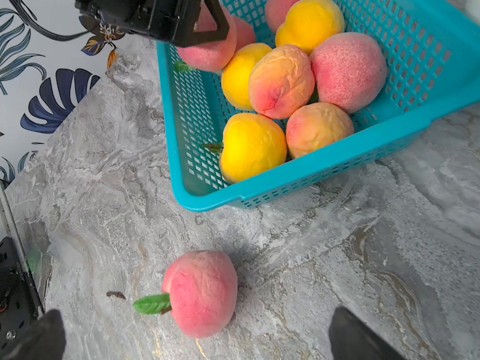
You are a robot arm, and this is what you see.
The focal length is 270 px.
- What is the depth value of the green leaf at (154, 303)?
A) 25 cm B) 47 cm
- A
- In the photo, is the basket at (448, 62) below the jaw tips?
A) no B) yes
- A
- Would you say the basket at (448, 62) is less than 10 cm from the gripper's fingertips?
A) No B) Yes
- A
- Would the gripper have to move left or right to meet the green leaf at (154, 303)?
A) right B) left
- B
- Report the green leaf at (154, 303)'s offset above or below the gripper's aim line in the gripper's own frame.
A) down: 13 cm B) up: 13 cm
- A
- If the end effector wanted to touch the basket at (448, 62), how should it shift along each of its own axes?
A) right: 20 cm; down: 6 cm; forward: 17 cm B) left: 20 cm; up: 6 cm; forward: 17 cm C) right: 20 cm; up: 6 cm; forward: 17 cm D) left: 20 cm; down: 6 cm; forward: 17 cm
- C
